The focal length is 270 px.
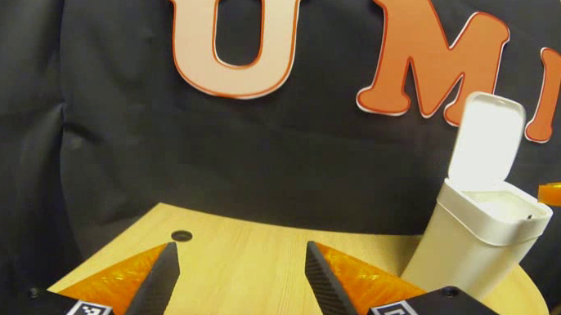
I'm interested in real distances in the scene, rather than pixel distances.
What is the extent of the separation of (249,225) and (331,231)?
0.224 m

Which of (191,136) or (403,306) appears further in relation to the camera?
(191,136)

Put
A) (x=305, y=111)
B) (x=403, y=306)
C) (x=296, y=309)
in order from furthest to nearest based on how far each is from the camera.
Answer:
(x=305, y=111) > (x=296, y=309) > (x=403, y=306)

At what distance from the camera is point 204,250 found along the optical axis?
1.775 feet

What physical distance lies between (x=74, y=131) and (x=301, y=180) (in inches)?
23.95

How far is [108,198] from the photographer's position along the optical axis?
2.094ft

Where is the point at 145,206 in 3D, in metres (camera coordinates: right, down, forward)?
(-0.404, 0.178, 0.713)

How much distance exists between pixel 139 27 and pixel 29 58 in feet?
1.008

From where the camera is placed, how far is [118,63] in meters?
0.536

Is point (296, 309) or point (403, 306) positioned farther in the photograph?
point (296, 309)

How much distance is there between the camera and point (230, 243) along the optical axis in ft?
1.920

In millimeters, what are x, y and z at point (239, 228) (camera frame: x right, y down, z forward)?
(-103, 214, 657)

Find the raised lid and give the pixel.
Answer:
[486,140]

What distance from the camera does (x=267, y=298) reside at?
0.429 meters

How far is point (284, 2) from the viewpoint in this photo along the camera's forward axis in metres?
0.464

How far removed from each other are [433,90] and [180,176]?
0.673m

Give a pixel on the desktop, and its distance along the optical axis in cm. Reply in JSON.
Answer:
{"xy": [244, 311], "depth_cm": 38.7}

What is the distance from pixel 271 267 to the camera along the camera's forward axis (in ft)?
1.720

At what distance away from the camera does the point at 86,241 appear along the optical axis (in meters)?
0.566
